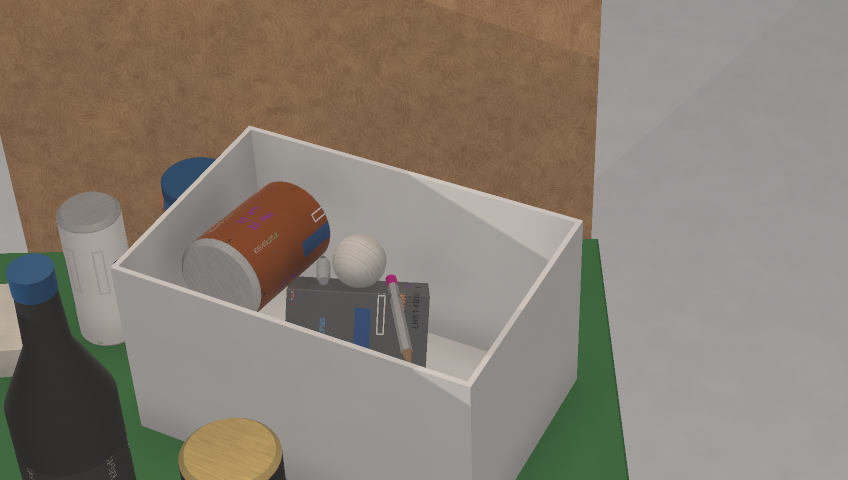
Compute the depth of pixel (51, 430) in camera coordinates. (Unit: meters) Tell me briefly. Along the camera's viewing axis, pixel (51, 430) is 1.09 metres out.
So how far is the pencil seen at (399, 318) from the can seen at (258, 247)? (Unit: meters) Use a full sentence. The direct distance between the pencil seen at (399, 318) and the can seen at (258, 247) works out to 0.12 metres.
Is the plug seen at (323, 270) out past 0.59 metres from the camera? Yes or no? Yes.
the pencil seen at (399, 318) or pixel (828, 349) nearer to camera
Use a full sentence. Between the pencil seen at (399, 318) and pixel (828, 349), the one closer to the camera is the pencil seen at (399, 318).
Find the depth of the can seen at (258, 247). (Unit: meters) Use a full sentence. In this image, the depth of the can seen at (258, 247) is roughly 1.28 metres.
